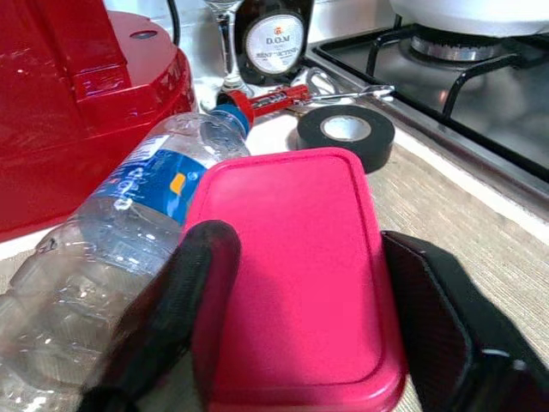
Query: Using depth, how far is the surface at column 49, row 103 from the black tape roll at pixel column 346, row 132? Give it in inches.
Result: It's about 7.5 in.
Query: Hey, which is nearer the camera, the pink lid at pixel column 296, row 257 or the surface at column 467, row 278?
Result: The surface at column 467, row 278 is closest.
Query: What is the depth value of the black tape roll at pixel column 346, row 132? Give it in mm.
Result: Somewhere near 262 mm.
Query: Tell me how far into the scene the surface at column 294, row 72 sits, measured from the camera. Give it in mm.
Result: It's roughly 363 mm from the lens.
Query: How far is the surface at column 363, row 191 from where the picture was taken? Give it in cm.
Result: Its depth is about 12.2 cm.
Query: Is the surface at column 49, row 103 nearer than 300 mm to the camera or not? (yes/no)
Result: yes
